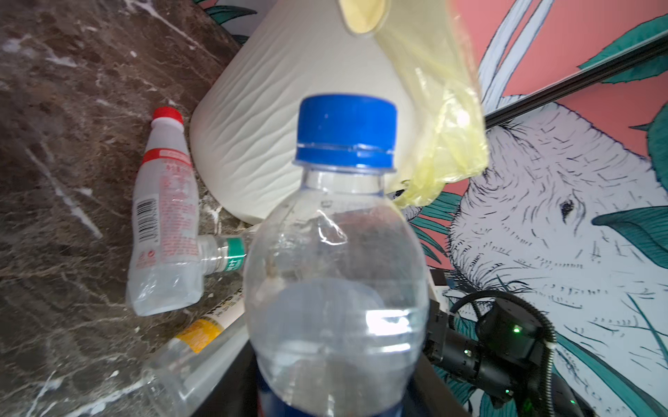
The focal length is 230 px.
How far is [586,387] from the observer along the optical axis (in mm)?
521

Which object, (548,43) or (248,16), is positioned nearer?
(248,16)

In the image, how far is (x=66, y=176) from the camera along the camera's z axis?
20.5 cm

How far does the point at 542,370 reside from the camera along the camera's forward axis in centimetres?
28.8

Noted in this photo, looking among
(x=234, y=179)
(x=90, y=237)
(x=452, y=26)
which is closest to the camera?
(x=452, y=26)

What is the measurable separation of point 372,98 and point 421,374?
0.075 m

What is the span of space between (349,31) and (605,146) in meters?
0.829

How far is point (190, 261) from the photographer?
0.208m

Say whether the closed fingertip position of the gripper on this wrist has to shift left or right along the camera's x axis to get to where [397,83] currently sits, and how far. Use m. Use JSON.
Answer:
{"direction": "right", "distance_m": 0.048}

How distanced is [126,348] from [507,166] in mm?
922

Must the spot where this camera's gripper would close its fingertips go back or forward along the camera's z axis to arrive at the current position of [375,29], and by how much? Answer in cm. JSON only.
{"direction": "forward", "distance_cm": 5.8}

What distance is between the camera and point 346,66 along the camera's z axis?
173mm

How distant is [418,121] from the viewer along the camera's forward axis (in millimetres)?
169

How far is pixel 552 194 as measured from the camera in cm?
64.1

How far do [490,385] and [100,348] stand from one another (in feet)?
1.453

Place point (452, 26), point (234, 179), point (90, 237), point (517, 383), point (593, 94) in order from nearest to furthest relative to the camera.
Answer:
point (452, 26)
point (90, 237)
point (234, 179)
point (517, 383)
point (593, 94)

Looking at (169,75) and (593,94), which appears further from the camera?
(593,94)

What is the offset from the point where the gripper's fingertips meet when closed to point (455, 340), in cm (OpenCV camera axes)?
(18.6, 13.8, 24.6)

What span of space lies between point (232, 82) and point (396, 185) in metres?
0.200

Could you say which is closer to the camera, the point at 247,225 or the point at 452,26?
the point at 452,26

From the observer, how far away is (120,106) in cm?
25.5

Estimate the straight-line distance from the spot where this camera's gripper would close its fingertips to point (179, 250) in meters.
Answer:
0.169

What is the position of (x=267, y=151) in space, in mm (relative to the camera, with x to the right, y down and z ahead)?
(-62, -48, 239)

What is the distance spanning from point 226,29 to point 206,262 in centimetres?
44.7

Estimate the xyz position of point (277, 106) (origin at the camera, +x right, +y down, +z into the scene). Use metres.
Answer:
(-0.046, -0.082, 0.214)

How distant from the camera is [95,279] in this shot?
0.201 meters

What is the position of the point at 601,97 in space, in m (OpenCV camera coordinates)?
(0.740, -0.265, 0.632)
